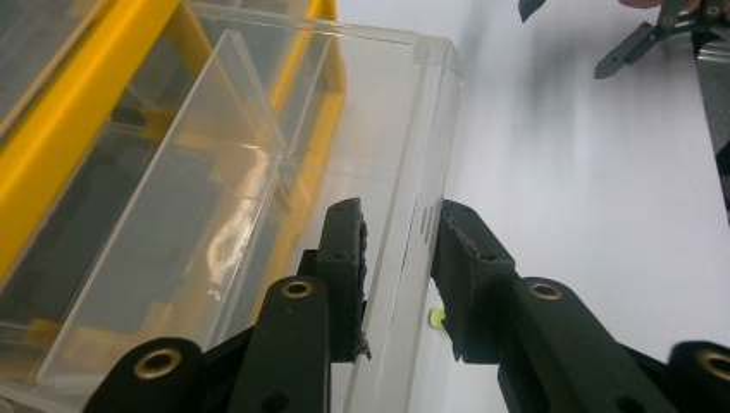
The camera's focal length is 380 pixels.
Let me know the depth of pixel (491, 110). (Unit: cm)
35.1 centimetres
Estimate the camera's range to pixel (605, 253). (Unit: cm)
29.2 centimetres
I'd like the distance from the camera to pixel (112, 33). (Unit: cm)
10.4 centimetres
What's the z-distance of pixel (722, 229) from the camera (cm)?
29.8 centimetres
